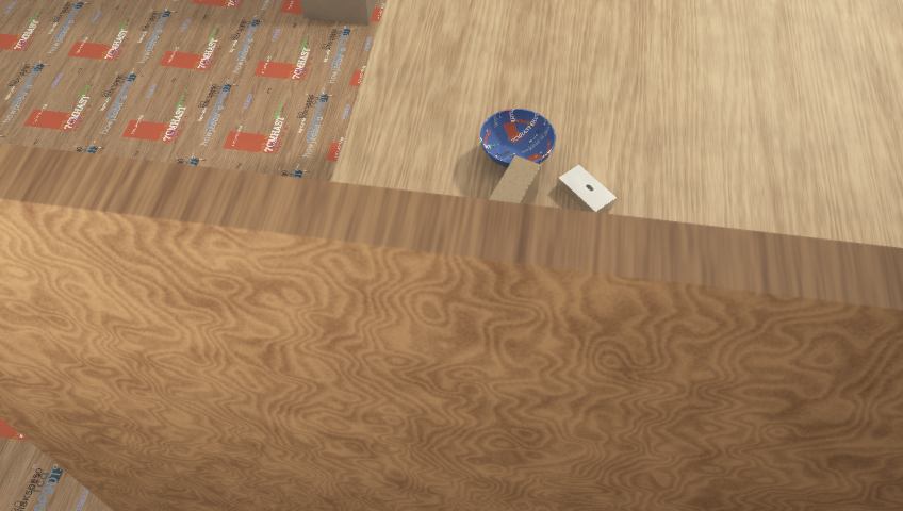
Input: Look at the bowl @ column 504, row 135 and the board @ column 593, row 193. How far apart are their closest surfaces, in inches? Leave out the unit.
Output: 1.0
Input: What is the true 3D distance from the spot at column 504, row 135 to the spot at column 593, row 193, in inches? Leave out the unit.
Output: 5.5
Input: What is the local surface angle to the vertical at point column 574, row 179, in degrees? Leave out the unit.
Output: 90
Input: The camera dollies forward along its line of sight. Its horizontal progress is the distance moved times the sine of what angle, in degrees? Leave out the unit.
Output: 34
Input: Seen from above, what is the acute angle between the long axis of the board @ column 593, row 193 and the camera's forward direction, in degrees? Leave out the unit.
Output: 38
